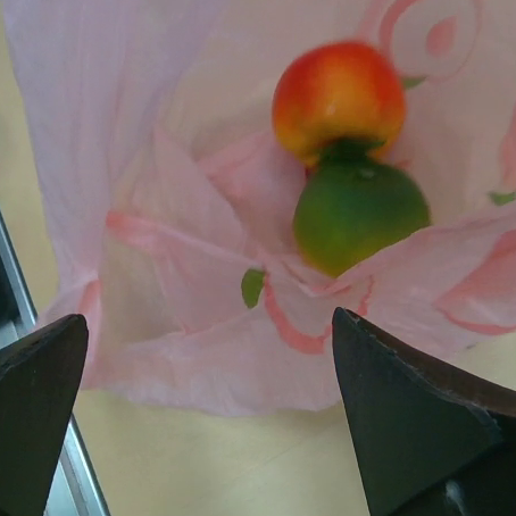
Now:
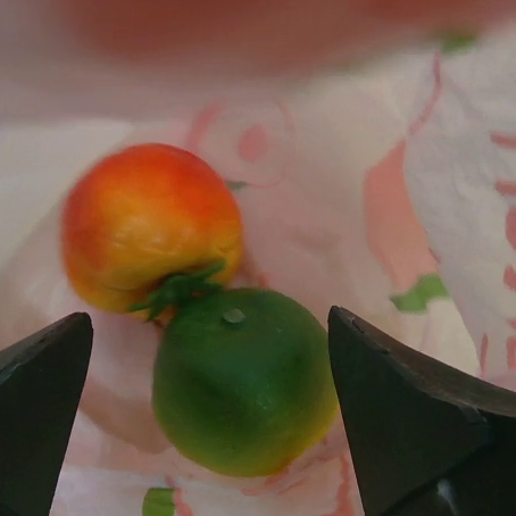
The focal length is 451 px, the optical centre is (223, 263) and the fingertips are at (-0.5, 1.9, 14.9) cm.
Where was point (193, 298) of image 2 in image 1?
[347, 159]
